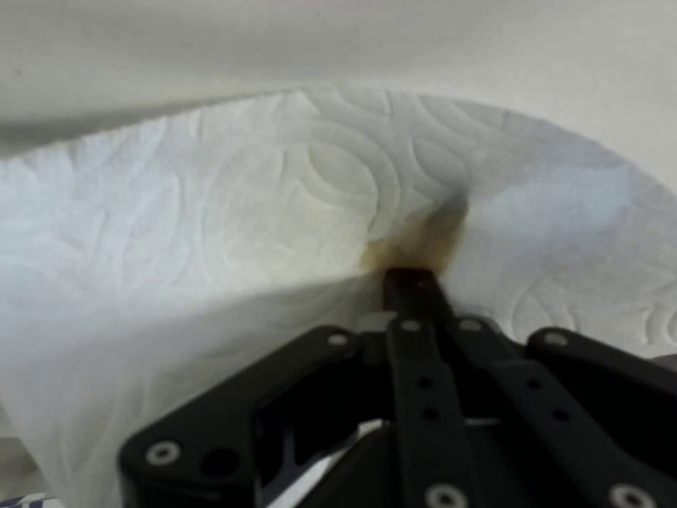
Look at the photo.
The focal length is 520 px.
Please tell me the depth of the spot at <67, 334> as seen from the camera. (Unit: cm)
Maybe 14.2 cm.
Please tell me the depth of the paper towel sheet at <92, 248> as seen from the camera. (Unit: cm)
Maybe 13.2 cm.
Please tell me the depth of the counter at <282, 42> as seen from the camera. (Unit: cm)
Maybe 11.0 cm.
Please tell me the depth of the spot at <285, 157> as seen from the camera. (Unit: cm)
Maybe 12.9 cm.
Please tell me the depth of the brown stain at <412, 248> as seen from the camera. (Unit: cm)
Maybe 15.2 cm.
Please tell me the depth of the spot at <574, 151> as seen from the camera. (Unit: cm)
Maybe 13.7 cm.
